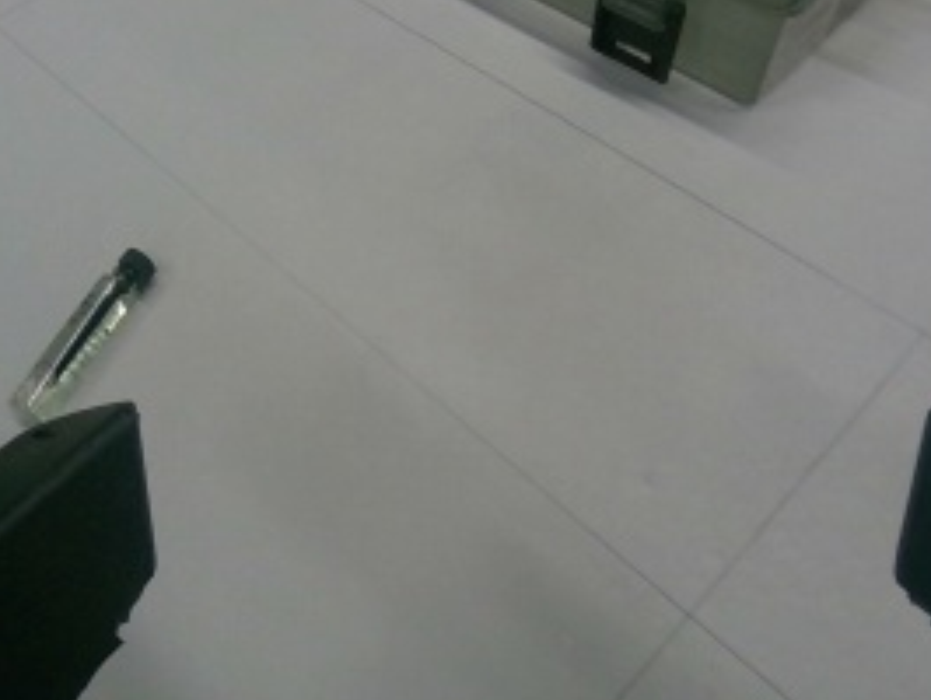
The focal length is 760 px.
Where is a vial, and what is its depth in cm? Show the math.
Location: (82, 337)
Opposite edges: (21, 410), (146, 255)
Apparent span = √((146 - 21)² + (410 - 255)²) = 199 px
Real span ≈ 5.1 cm
Depth = focal length · real span / apparent span = 760 · 5.1 / 199 = 19.5 cm
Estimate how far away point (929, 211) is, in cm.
20.2
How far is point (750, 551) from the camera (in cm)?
16.4
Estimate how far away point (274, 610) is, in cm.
16.7
